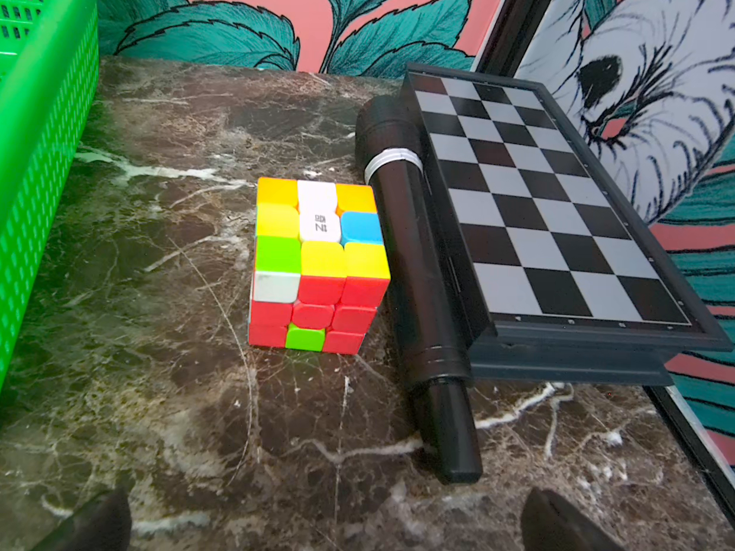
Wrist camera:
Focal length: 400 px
- Find out if the surface at <450, 55> is farther than 1.1 meters from the camera
Answer yes or no.
- No.
- When you look at this picture and think about how far things are from the camera, which would you say is nearer, the surface at <282, 130> or the surface at <185, 399>?
- The surface at <185, 399>.
- From this vantage point, how far off is the surface at <365, 463>?
- 0.172 meters.
- please estimate depth for the surface at <455, 139>
- 0.284 meters.
